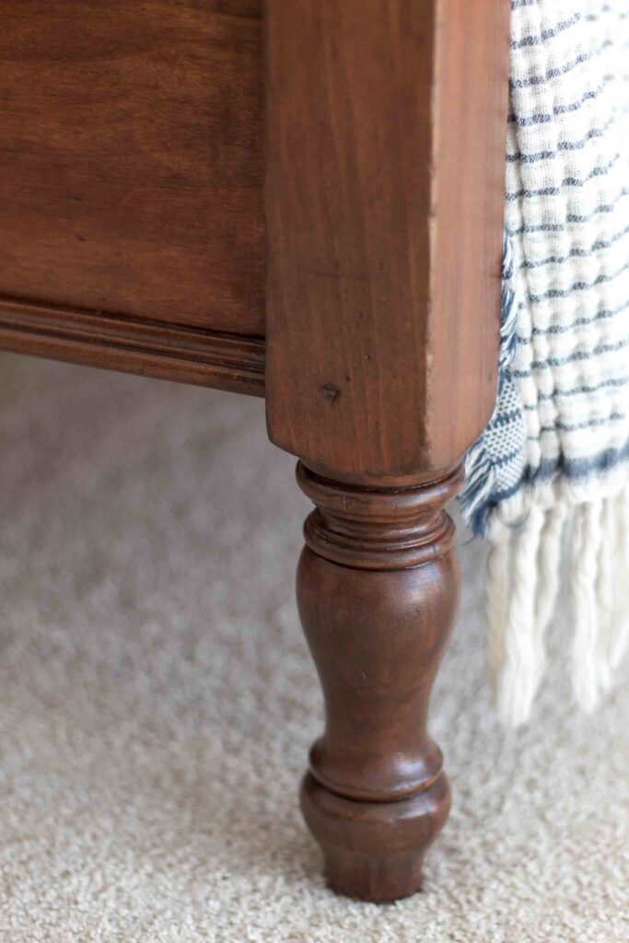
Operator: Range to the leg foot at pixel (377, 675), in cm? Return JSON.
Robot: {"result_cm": 86.8}
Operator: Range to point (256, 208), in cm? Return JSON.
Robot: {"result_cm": 82.8}
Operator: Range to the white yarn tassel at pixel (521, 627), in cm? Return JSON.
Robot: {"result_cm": 93.8}
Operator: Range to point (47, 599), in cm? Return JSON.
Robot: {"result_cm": 124.2}
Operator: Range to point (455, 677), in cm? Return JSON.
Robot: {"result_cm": 114.7}
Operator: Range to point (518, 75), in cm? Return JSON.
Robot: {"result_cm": 83.3}
